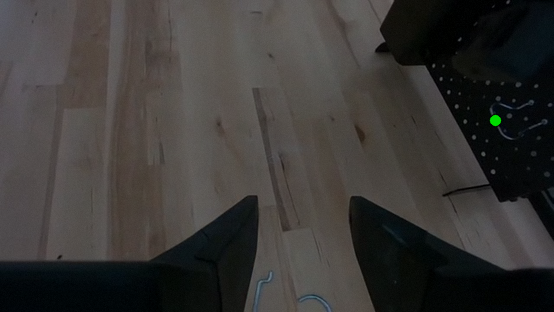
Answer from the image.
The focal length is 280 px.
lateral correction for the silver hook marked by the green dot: right
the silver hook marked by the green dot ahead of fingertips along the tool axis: 24.2 cm
